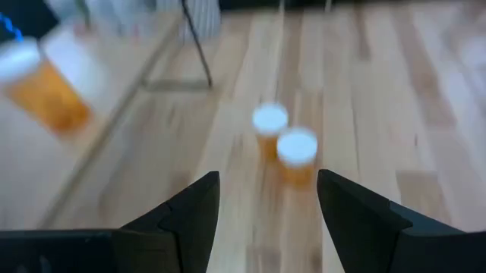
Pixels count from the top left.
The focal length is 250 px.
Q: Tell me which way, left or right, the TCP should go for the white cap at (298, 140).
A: right
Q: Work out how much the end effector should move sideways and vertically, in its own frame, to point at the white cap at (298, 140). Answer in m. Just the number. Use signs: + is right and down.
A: [0.049, 0.041]
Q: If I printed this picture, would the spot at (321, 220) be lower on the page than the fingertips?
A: yes
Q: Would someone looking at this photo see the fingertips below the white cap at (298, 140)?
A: yes
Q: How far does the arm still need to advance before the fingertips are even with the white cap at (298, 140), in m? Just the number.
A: 0.165
